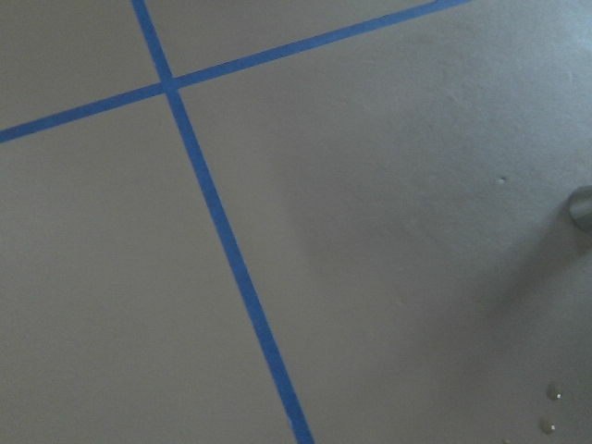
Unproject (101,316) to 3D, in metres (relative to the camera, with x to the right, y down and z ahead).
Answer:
(-0.127, 0.060, 0.281)

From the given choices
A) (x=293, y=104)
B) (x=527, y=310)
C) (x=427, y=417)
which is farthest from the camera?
(x=293, y=104)

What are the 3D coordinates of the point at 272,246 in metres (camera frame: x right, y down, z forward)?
(-0.017, 0.015, 0.300)

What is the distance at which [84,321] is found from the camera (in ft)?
0.916

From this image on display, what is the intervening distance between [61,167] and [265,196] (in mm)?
146

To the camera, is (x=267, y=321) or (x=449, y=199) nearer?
(x=267, y=321)

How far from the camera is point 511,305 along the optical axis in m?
0.297

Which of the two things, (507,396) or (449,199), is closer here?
(507,396)

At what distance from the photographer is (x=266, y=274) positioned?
29.4cm

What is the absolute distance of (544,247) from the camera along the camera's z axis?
31.0cm

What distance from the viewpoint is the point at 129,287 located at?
0.287 metres

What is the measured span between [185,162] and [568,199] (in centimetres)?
28.5

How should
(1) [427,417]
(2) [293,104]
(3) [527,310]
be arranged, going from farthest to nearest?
1. (2) [293,104]
2. (3) [527,310]
3. (1) [427,417]

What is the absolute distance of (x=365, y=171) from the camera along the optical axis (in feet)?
1.044

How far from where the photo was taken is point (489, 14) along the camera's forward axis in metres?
0.363

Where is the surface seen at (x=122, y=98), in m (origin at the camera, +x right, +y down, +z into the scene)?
(-0.131, -0.095, 0.323)

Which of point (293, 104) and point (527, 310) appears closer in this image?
point (527, 310)

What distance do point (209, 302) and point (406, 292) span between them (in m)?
0.134

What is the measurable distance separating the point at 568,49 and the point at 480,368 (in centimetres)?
27.4

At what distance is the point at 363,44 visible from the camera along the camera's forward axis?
34.8 centimetres

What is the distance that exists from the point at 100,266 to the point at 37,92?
0.145m

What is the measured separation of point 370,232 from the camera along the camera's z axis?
30.6cm

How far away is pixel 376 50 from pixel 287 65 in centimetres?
7.4
